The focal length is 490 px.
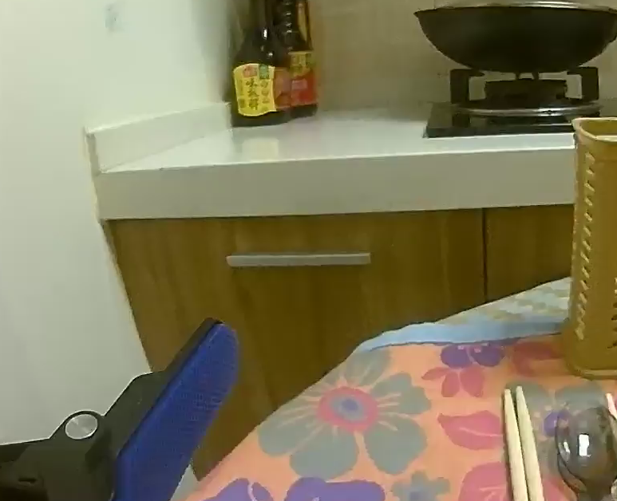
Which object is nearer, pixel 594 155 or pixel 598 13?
pixel 594 155

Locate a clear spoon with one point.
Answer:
[587, 446]

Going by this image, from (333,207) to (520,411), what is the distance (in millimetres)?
247

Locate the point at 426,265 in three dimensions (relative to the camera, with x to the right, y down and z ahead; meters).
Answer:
(0.108, 0.014, 0.441)

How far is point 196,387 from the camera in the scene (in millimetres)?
96

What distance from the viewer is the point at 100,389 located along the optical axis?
49.3 cm

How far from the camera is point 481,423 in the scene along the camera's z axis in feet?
0.79

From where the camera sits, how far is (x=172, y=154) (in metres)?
0.55

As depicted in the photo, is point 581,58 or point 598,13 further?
point 581,58

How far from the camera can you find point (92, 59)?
0.47 meters

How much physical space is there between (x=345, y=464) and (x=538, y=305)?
0.20 meters

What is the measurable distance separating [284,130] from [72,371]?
426mm

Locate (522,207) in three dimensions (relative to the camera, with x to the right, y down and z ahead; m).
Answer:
(0.188, -0.037, 0.402)

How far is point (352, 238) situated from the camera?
0.45 m

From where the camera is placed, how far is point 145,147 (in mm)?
571

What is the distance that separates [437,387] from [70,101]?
1.420ft

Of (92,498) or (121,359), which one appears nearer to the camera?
(92,498)

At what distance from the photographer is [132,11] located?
528mm
